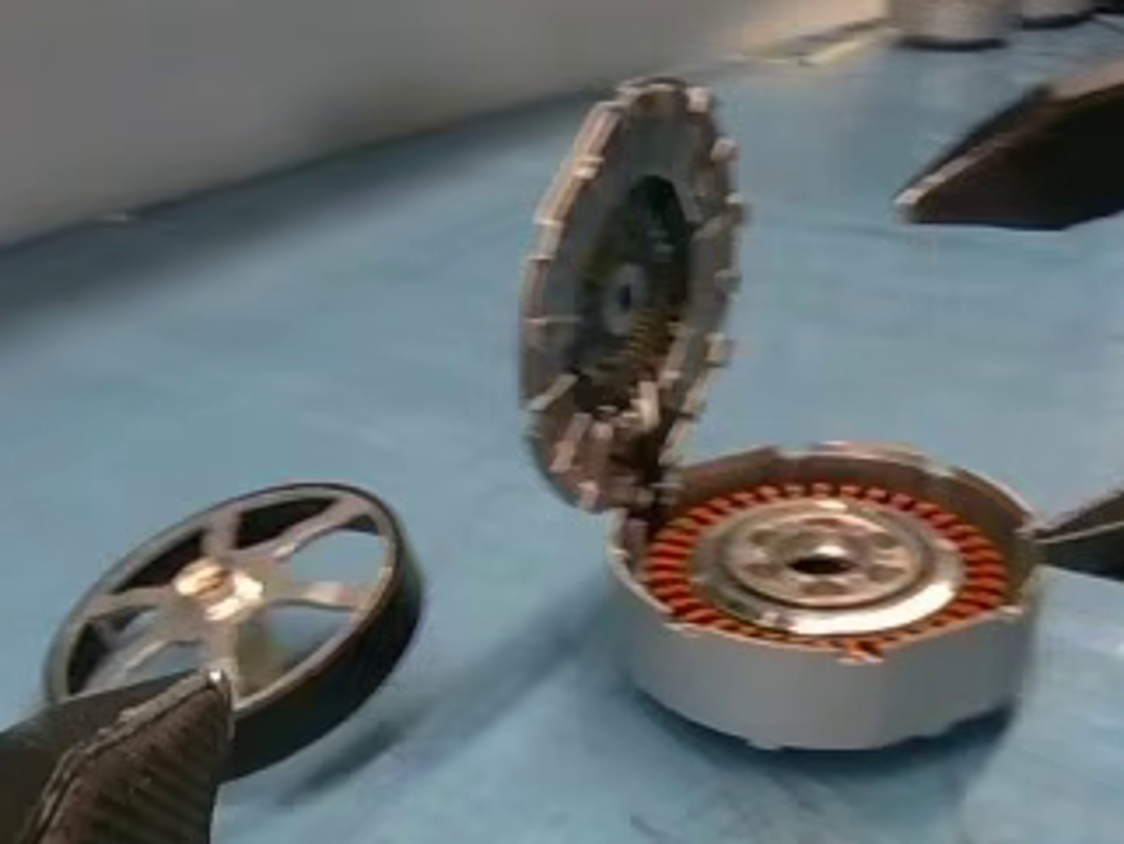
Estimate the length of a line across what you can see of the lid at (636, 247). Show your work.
True span ≈ 9.0 cm
Endpoints: (590, 510), (666, 79)
Apparent span = √((666 − 590)² + (510 − 79)²) = 438 px
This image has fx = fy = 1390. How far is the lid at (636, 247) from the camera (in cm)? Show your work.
Distance from the camera = focal length × true span ÷ apparent span = 1390 × 9.0 ÷ 438 = 28.6 cm
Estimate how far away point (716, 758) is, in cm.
28.8
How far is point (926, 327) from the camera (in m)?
0.489
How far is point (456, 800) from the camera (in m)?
0.279
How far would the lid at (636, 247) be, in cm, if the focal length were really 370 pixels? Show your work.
Distance from the camera = focal length × true span ÷ apparent span = 370 × 9.0 ÷ 438 = 7.6 cm
